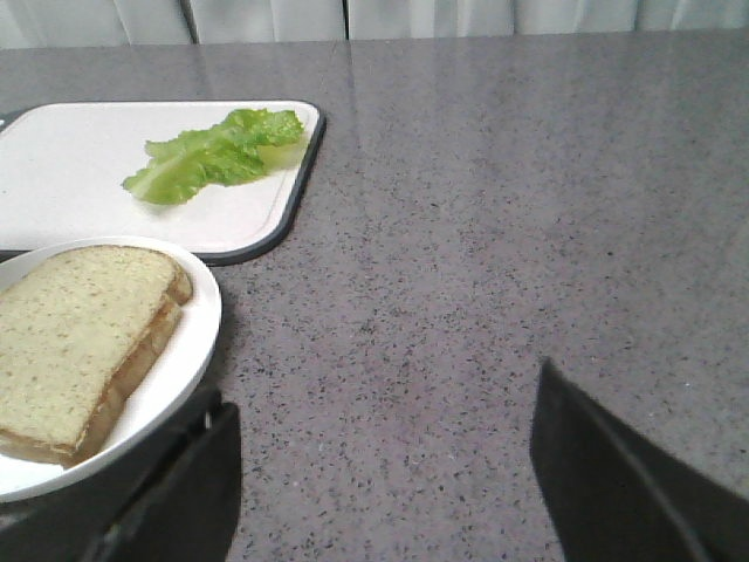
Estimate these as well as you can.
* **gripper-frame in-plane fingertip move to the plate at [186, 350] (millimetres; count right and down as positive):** (-107, 86)
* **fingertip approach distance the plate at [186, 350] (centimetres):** 19
